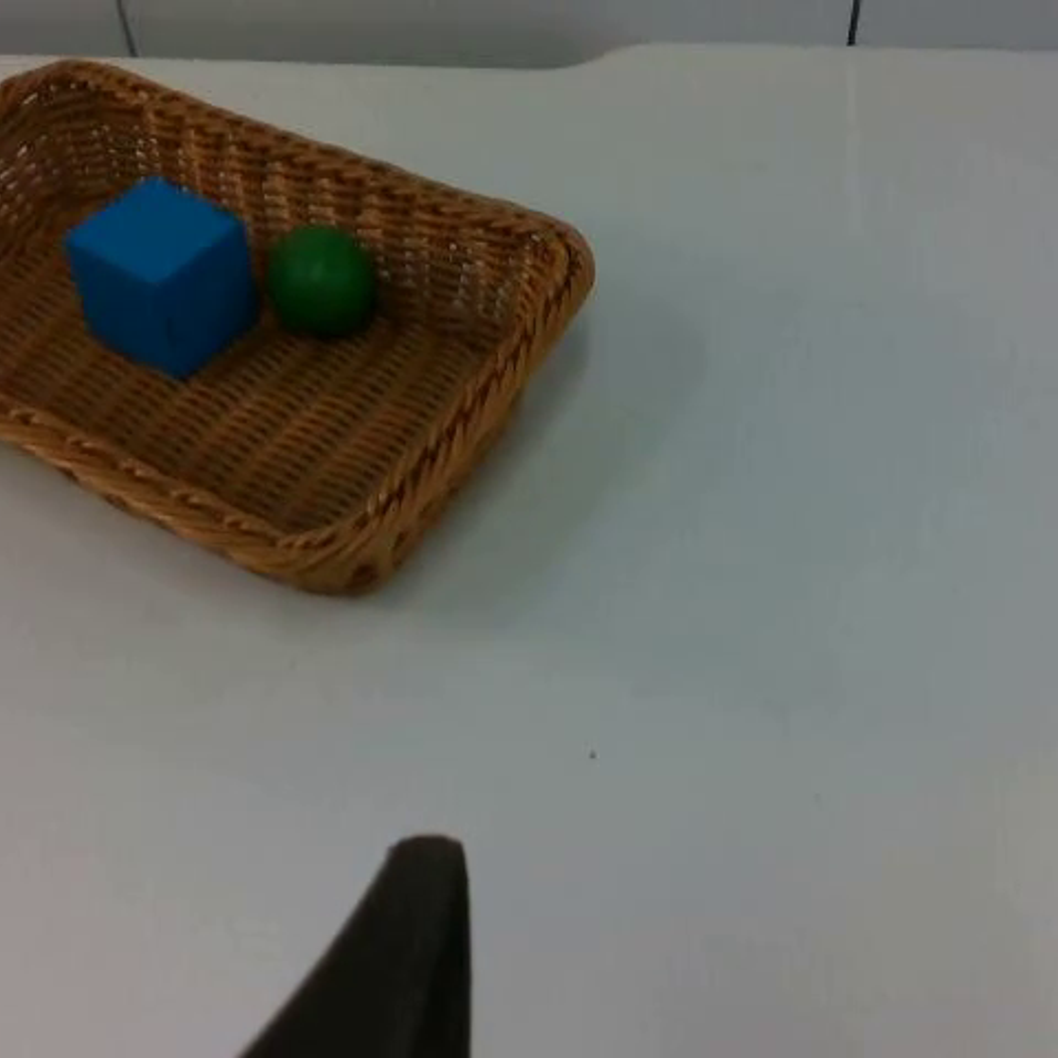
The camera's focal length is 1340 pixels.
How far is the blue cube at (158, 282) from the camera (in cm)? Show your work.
Actual span ~ 7.7 cm
Opposite edges: (91, 328), (242, 227)
Span in the image = sqrt((242 - 91)**2 + (328 - 227)**2) = 182 px
Depth = focal length * actual span / span in the image = 1340 * 7.7 / 182 = 56.7 cm
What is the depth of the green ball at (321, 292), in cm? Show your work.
Actual span ~ 4.3 cm
Opposite edges: (321, 228), (321, 336)
Span in the image = 336 - 228 = 108 px
Depth = focal length * actual span / span in the image = 1340 * 4.3 / 108 = 53.4 cm
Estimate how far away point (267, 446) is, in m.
0.530
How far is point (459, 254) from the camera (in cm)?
54.8
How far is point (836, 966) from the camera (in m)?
0.400
